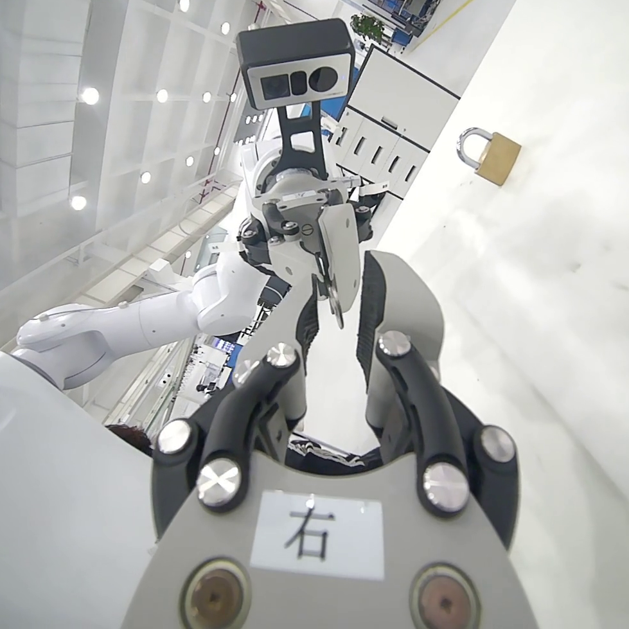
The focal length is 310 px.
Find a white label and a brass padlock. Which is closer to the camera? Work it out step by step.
White label: at (301, 533), depth ≈ 4.8 cm
Brass padlock: at (498, 156), depth ≈ 28.5 cm
Comparison: 4.8 < 28.5
Closer to the camera: white label
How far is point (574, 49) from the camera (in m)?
0.26
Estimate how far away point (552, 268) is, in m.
0.19
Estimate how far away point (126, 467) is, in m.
0.38
